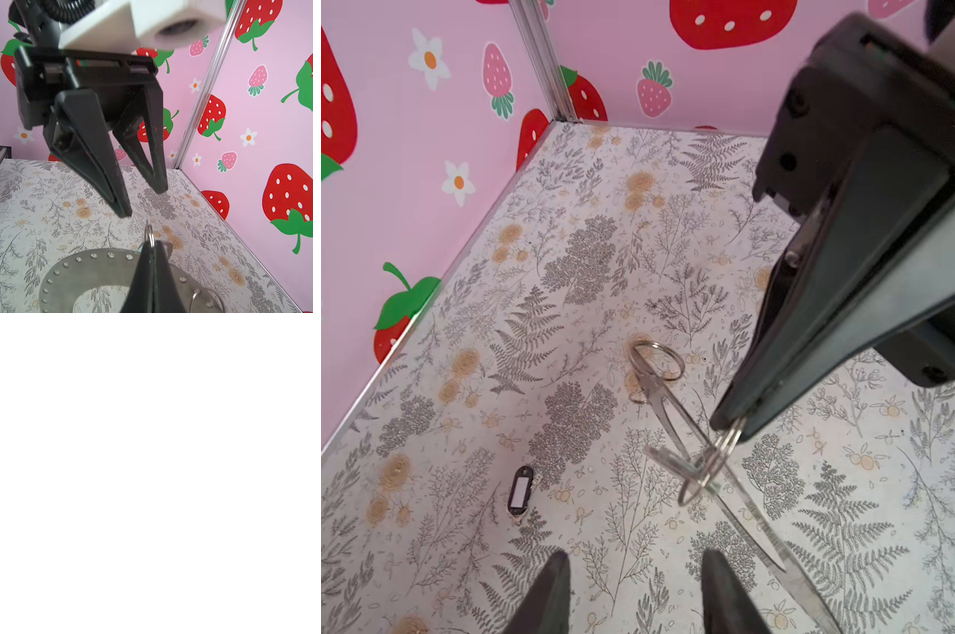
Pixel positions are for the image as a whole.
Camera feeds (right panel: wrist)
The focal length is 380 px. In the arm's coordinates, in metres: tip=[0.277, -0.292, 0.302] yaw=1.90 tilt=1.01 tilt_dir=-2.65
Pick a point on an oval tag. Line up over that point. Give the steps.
Oval tag: at (520, 489)
Where the gripper would land: (713, 582)
Error right in the picture ~ -0.199 m
Error up in the picture ~ 0.084 m
Picture right, in the arm's axes = (cos(yaw), sin(yaw)) = (cos(1.90), sin(1.90)) = (-0.323, 0.946)
Picture up, in the arm's axes = (-sin(yaw), cos(yaw)) = (-0.946, -0.323)
Move = error right * picture right + error up * picture up = -0.199 * (-0.323, 0.946) + 0.084 * (-0.946, -0.323) = (-0.015, -0.215) m
New position = tip + move = (0.277, -0.292) + (-0.015, -0.215) = (0.262, -0.507) m
Length of the move = sqrt((-0.015)**2 + (-0.215)**2) = 0.216 m
Lined up already (within 0.02 m)? 0.216 >= 0.02, so no
